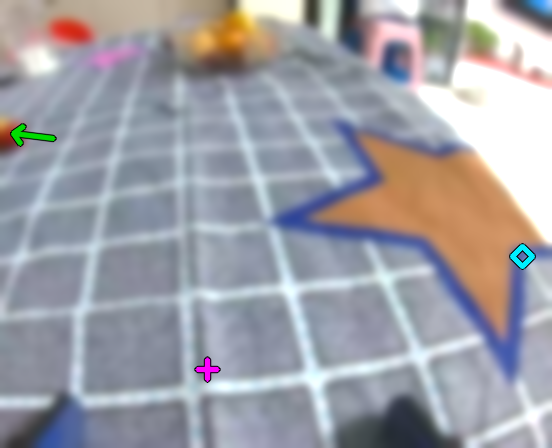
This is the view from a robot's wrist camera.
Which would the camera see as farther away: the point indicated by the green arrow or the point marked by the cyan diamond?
the point indicated by the green arrow

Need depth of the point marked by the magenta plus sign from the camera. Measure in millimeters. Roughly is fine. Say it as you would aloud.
one hundred fourteen millimetres

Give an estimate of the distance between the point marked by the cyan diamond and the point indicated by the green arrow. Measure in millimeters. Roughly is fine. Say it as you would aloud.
three hundred sixty millimetres

